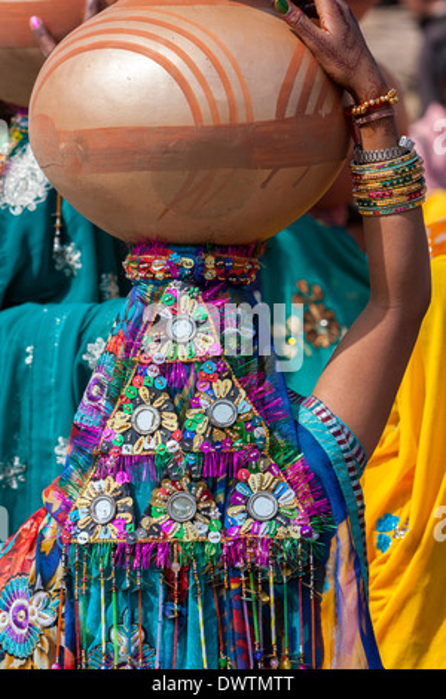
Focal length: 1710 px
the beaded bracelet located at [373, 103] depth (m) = 1.88
